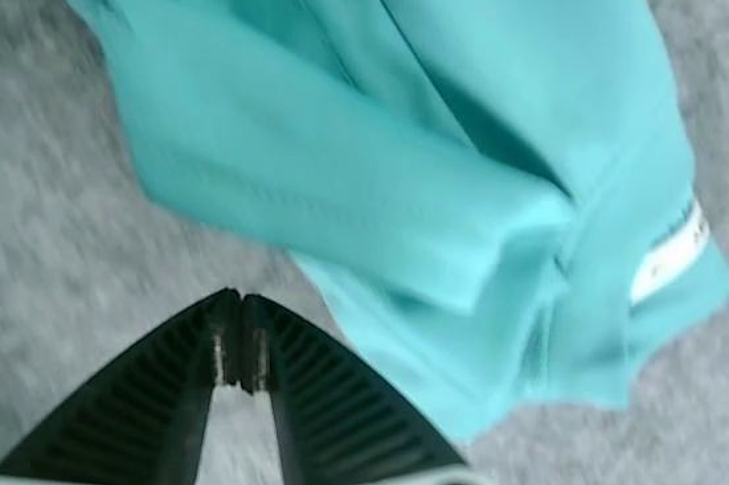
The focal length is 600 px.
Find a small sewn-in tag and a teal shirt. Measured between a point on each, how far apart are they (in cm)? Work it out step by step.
Small sewn-in tag: at (668, 259), depth: about 15.6 cm
Teal shirt: at (404, 85), depth: about 13.6 cm
Gap in the image plane: about 8.3 cm
Depth gap = 15.6 - 13.6 = 2.0 cm
Distance = sqrt(gap in the image plane^2 + depth gap^2) = sqrt(8.3^2 + 2.0^2) = 8.5 cm
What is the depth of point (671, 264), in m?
0.157
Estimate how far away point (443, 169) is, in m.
0.130
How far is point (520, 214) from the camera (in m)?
0.132
